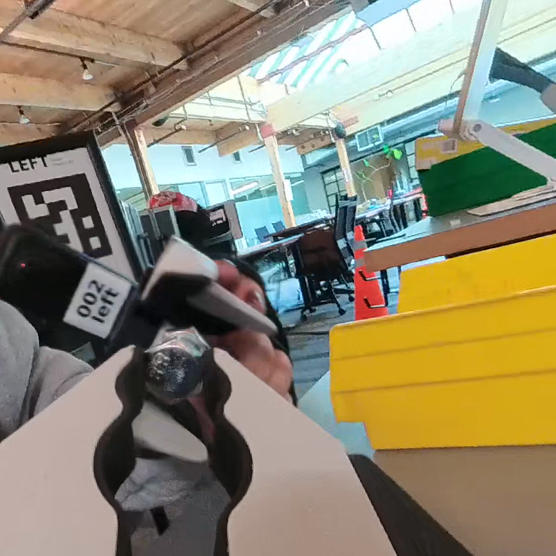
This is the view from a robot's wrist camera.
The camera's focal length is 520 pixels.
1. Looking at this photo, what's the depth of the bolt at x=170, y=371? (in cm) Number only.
13.6
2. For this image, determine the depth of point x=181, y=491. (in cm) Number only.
33.7
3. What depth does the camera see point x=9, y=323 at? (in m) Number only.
0.415
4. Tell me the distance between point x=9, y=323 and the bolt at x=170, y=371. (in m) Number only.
0.346
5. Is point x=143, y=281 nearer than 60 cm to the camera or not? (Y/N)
Y
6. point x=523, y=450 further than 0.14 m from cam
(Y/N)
Y
